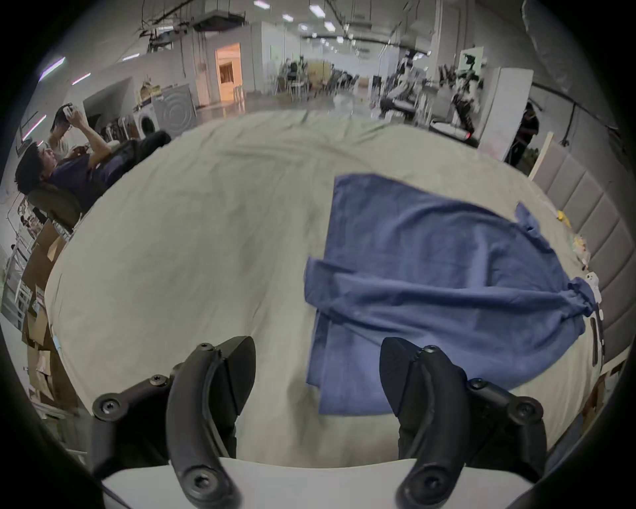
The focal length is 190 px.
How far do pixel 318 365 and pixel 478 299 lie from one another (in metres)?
0.18

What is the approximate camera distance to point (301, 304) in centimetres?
17.2

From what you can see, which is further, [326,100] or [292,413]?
[326,100]

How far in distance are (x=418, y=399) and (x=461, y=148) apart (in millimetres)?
927

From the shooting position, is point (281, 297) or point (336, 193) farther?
point (336, 193)

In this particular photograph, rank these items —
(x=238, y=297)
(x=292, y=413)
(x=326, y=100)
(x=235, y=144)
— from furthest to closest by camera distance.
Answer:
(x=326, y=100), (x=235, y=144), (x=238, y=297), (x=292, y=413)

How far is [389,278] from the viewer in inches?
7.38

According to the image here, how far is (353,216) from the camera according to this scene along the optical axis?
24.0 cm

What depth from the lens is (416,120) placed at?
108.68 inches

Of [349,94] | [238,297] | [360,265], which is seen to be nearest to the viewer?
[238,297]

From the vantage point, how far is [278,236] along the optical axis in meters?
0.22

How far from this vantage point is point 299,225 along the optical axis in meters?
0.23

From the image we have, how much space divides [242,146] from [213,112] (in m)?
5.42

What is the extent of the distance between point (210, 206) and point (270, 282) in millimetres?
177

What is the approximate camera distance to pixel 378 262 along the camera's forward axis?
19.9cm

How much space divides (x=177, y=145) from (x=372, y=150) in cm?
68.0

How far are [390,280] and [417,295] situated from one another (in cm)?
3.1

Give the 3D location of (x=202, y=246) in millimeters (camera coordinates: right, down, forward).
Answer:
(-148, -11, 212)

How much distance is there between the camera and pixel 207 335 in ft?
0.49

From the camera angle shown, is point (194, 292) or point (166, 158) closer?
point (194, 292)

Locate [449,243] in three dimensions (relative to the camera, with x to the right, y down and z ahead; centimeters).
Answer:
(18.0, -1.6, 22.0)

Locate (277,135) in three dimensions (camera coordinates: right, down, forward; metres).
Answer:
(-0.114, -0.334, 0.452)

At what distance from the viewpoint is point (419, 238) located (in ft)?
0.73
